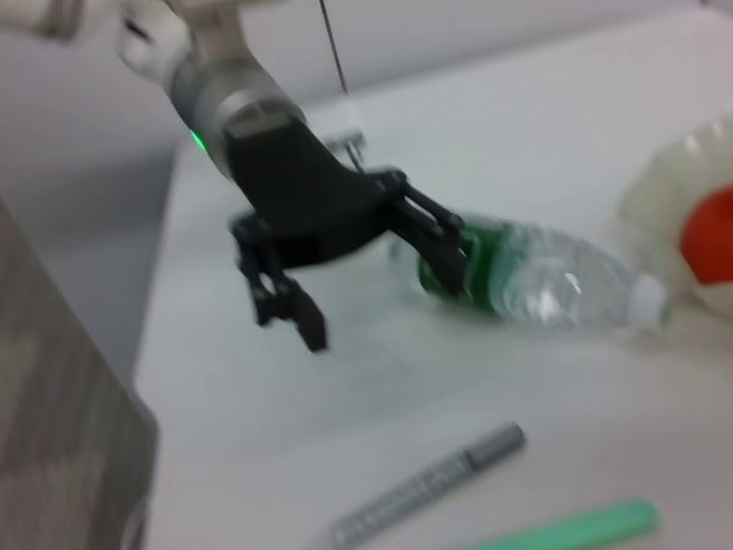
(1) What's the z-distance of the orange at 720,246 from the camera? Round it.
Solution: 42 cm.
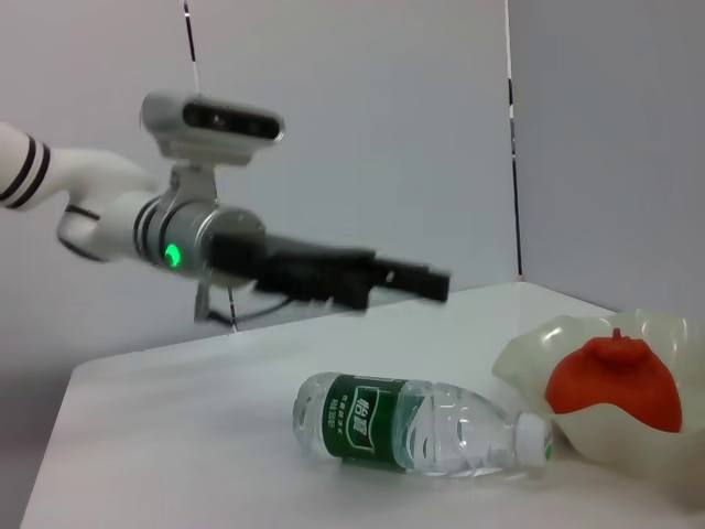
(2) What's the z-distance of the bottle at 419,423 from the camera? Round it.
Solution: 44 cm.
